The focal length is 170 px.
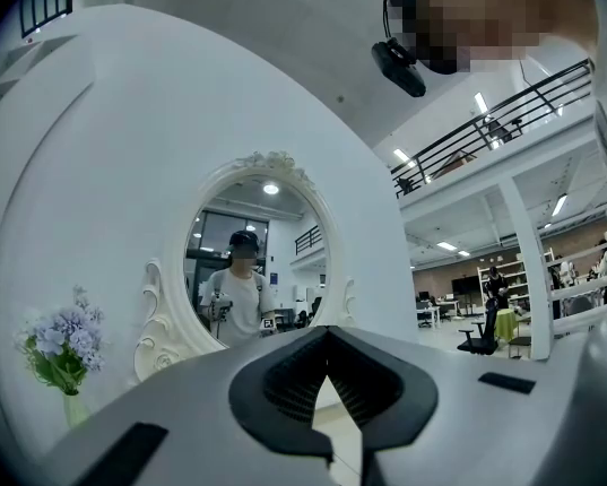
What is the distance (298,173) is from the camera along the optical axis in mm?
607

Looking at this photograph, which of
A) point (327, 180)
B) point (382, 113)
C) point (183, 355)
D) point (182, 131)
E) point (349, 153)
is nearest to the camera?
point (183, 355)

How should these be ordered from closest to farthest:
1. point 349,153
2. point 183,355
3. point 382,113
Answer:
point 183,355 → point 349,153 → point 382,113

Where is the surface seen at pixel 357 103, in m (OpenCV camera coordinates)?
(1.187, -3.303, 3.189)

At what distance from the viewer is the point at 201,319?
15.01 inches

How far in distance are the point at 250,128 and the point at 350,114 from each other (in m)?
4.190

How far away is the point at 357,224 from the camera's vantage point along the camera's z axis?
0.746 metres

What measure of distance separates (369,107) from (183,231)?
15.162 ft

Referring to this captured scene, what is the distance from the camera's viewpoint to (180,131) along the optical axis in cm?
44.6

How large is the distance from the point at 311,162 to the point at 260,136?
0.235m

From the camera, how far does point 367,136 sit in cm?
385.5

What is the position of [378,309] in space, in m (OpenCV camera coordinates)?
(0.315, 0.288, 0.661)

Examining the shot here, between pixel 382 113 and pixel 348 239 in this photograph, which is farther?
pixel 382 113

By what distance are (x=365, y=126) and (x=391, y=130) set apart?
26.98 inches

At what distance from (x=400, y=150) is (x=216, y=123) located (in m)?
4.892

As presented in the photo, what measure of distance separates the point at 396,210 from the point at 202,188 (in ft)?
3.722

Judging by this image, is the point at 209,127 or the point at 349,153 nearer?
the point at 209,127

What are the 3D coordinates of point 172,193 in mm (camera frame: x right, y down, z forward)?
(-360, -130, 404)

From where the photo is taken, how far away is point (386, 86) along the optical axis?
2633 mm

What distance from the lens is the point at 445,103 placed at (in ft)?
7.551

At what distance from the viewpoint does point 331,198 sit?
0.691 metres

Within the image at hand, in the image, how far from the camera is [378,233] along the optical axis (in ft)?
2.732

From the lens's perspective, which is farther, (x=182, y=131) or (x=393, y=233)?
(x=393, y=233)
